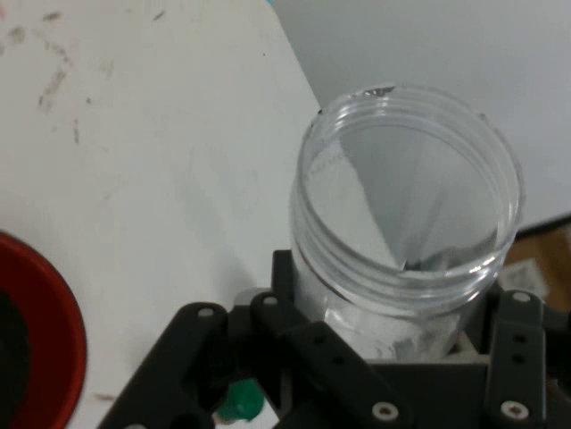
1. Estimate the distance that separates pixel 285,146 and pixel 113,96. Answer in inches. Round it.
Going straight from pixel 285,146 to pixel 113,96 covers 11 inches.
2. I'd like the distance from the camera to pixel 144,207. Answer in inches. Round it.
The estimated depth of pixel 144,207 from the camera is 21 inches.
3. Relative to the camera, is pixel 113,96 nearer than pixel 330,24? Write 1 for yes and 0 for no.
1
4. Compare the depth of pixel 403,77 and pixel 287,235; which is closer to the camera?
Depth-wise, of pixel 403,77 and pixel 287,235, the nearer is pixel 287,235.
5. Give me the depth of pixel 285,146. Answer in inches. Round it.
The camera depth at pixel 285,146 is 30 inches.
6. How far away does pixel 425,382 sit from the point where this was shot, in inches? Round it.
Looking through the camera, pixel 425,382 is about 4 inches away.
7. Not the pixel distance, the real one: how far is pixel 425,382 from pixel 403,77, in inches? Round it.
The 3D distance between pixel 425,382 and pixel 403,77 comes to 36 inches.
